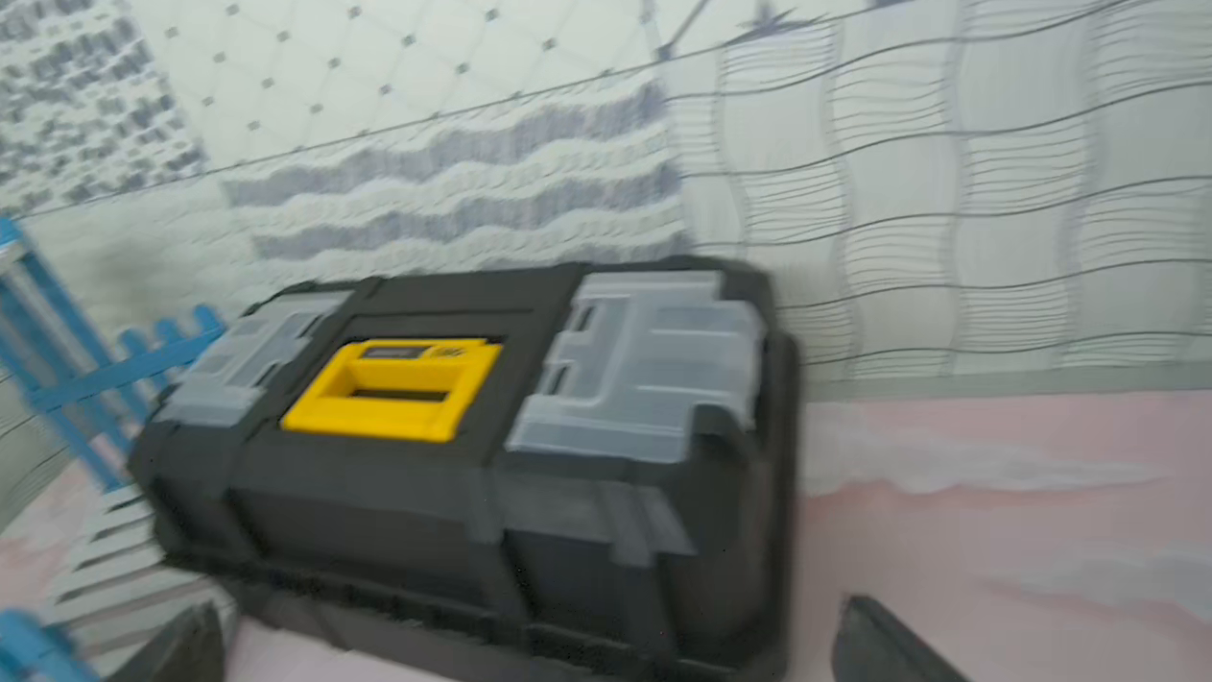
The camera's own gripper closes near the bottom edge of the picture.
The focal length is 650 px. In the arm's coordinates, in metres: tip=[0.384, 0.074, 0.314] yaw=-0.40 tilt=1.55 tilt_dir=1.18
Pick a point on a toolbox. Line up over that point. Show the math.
Toolbox: at (485, 537)
Spot straight below the gripper: below the picture
Error right in the picture ≈ -0.054 m
Error up in the picture ≈ 0.129 m
Picture right, in the arm's axes = (cos(yaw), sin(yaw)) = (cos(-0.40), sin(-0.40)) = (0.921, -0.389)
Picture up, in the arm's axes = (-sin(yaw), cos(yaw)) = (0.389, 0.921)
Move = error right × picture right + error up × picture up = -0.054 × (0.921, -0.389) + 0.129 × (0.389, 0.921) = (0.000, 0.140) m
New position = tip + move = (0.384, 0.074) + (0.000, 0.140) = (0.384, 0.214) m
Length of the move = √(0.000² + 0.140²) = 0.140 m
Already lined up (within 0.02 m)? 0.140 ≥ 0.02, so no
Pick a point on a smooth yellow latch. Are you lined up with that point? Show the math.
Smooth yellow latch: at (392, 386)
Spot straight below the gripper: below the picture
Error right in the picture ≈ -0.120 m
Error up in the picture ≈ 0.249 m
Picture right, in the arm's axes = (cos(yaw), sin(yaw)) = (cos(-0.40), sin(-0.40)) = (0.921, -0.389)
Picture up, in the arm's axes = (-sin(yaw), cos(yaw)) = (0.389, 0.921)
Move = error right × picture right + error up × picture up = -0.120 × (0.921, -0.389) + 0.249 × (0.389, 0.921) = (-0.014, 0.276) m
New position = tip + move = (0.384, 0.074) + (-0.014, 0.276) = (0.370, 0.350) m
Length of the move = √((-0.014)² + 0.276²) = 0.276 m
Lined up (within 0.02 m)? 0.276 ≥ 0.02, so no
